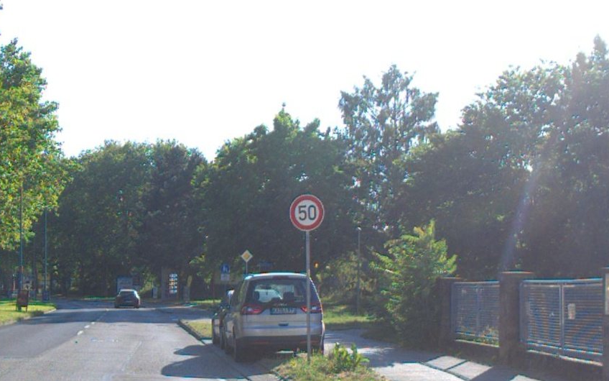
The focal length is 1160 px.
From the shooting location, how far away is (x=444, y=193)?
2100 inches

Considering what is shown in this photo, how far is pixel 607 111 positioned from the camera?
50657 millimetres

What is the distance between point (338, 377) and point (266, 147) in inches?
2396

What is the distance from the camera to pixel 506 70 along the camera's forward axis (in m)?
55.1

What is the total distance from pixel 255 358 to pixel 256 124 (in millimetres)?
57070

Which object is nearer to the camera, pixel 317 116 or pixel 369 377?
pixel 369 377

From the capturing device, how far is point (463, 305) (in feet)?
80.6

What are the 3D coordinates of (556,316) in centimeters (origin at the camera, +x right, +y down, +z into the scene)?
(391, 188, 1852)

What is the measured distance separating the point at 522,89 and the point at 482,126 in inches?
117

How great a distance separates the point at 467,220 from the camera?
174 ft

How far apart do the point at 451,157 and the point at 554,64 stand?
6.13 metres

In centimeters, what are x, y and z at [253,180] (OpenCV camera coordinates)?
(-345, -60, 7744)

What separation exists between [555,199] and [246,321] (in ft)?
104

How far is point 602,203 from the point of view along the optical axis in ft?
178

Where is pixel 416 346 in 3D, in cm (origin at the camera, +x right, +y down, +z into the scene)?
(246, 330, 2605)

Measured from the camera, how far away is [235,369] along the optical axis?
68.1 ft

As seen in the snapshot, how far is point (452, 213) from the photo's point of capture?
53129 millimetres

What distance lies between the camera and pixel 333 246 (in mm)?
78510

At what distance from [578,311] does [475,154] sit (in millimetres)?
37328
